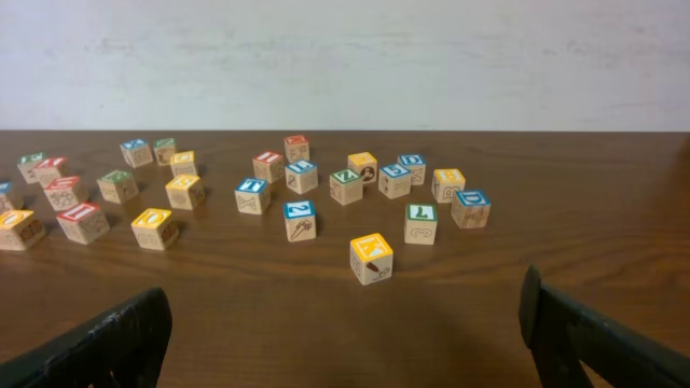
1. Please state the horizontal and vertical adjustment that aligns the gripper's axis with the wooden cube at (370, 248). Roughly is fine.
right 1 inch / down 4 inches
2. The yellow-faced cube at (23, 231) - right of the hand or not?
no
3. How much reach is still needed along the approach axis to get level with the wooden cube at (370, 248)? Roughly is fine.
7 inches
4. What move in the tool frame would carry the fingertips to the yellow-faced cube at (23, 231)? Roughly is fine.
left 13 inches / down 4 inches / forward 9 inches
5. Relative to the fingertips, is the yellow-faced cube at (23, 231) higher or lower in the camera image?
higher
